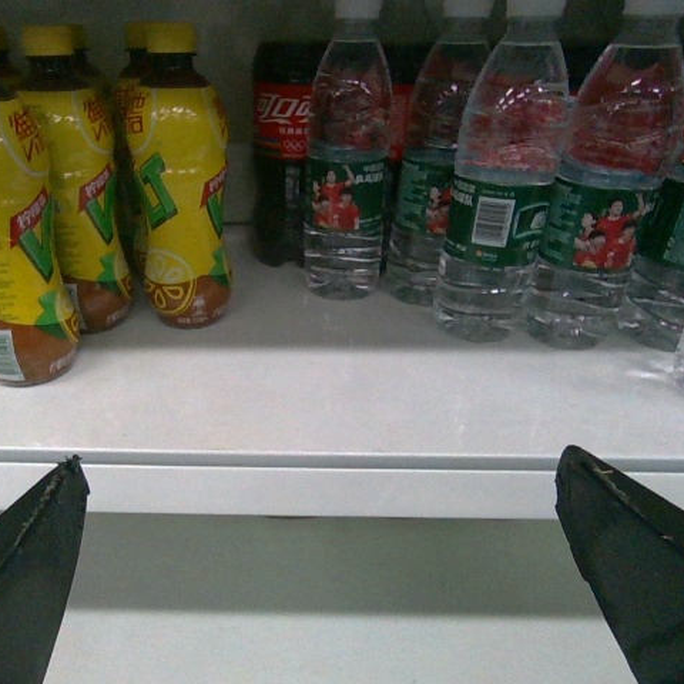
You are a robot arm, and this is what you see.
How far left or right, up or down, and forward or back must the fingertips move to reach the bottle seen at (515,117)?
right by 14.6 cm / up by 2.0 cm / forward by 29.6 cm

